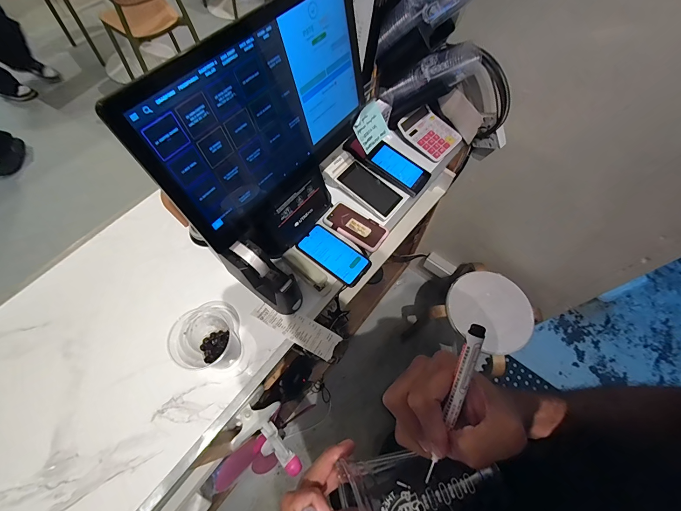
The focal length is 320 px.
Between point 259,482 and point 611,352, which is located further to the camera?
point 611,352

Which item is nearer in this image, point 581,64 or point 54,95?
point 581,64

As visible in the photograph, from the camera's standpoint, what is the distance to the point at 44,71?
1.853 meters

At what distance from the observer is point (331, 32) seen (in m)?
0.460

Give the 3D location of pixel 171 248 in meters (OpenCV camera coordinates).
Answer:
(-0.364, -0.016, 0.685)

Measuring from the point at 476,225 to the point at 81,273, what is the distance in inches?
43.50

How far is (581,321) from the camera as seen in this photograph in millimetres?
1422

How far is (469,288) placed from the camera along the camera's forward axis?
104.5 centimetres

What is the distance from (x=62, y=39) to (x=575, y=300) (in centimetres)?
293.8

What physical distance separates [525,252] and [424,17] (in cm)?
75.7

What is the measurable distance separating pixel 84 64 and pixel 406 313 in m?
2.415

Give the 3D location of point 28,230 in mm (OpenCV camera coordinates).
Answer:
(-1504, -120, 1533)

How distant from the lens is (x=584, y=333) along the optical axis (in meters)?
1.397

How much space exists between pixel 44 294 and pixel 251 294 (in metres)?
0.409

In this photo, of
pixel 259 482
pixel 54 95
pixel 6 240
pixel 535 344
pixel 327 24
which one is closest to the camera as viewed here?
pixel 327 24

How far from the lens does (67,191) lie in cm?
169.1

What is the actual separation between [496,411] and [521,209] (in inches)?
34.18

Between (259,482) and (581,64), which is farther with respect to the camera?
(259,482)

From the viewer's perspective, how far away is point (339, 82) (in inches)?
20.30

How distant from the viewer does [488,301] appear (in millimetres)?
1036

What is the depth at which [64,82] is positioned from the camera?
1898mm

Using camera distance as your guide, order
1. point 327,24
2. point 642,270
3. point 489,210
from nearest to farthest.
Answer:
point 327,24, point 642,270, point 489,210

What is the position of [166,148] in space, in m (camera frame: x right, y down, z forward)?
(-0.194, -0.120, 0.355)
